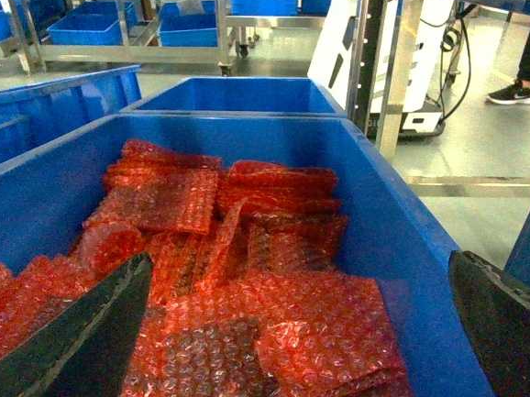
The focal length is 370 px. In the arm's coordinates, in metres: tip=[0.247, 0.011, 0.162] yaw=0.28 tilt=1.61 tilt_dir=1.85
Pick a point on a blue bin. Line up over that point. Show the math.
Blue bin: at (35, 199)
Spot straight below the gripper: below the image
Offset right in the image ≈ -0.232 m
Offset up in the image ≈ 0.223 m
Image right, in the arm's axes = (cos(yaw), sin(yaw)) = (cos(0.28), sin(0.28)) = (0.961, 0.276)
Image up, in the arm's axes = (-sin(yaw), cos(yaw)) = (-0.276, 0.961)
Move = offset right × image right + offset up × image up = -0.232 × (0.961, 0.276) + 0.223 × (-0.276, 0.961) = (-0.285, 0.150) m
Target = tip + move = (0.247, 0.011) + (-0.285, 0.150) = (-0.038, 0.161) m
Length of the move = √((-0.285)² + 0.150²) = 0.322 m
Lined up to begin with (within 0.02 m)? 0.322 ≥ 0.02, so no
